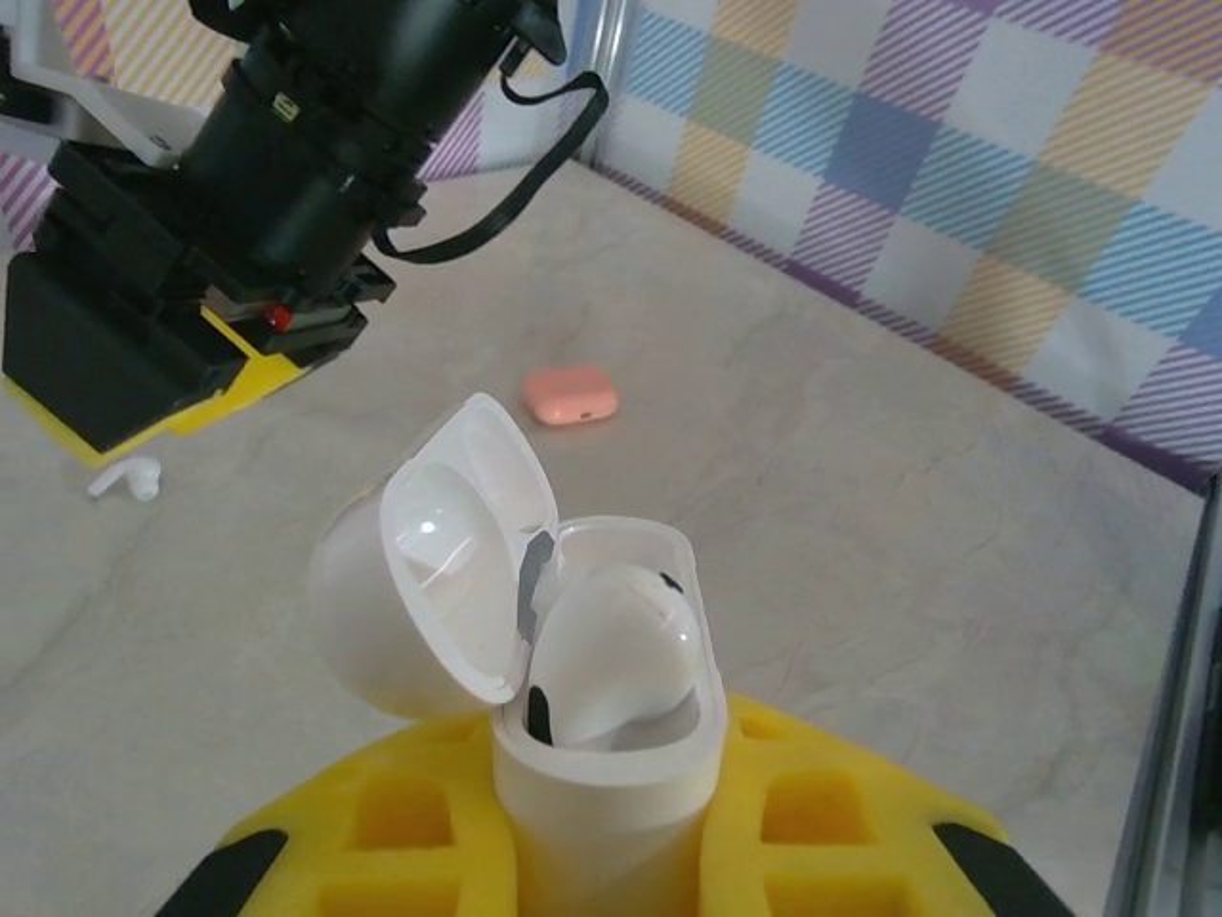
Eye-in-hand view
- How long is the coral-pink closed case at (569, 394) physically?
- about 6.2 cm
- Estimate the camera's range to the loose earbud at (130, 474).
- about 36.4 cm
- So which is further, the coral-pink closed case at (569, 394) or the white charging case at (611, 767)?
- the coral-pink closed case
